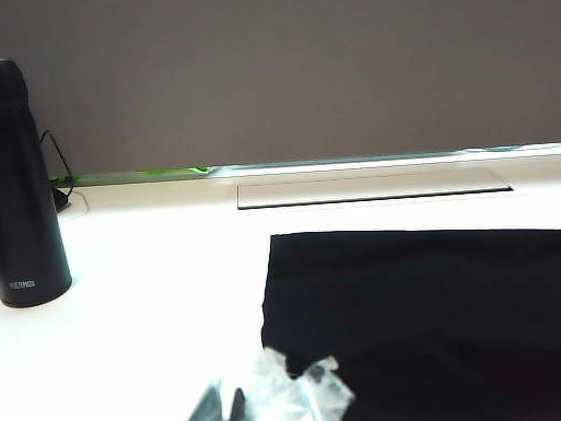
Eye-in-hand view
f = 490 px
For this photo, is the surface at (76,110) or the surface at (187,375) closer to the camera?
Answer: surface at (187,375)
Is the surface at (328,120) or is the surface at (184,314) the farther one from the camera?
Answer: surface at (328,120)
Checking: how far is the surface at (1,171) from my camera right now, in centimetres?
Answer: 41.6
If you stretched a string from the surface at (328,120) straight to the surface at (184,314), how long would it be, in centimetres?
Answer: 41.8
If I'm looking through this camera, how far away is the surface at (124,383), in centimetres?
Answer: 36.1
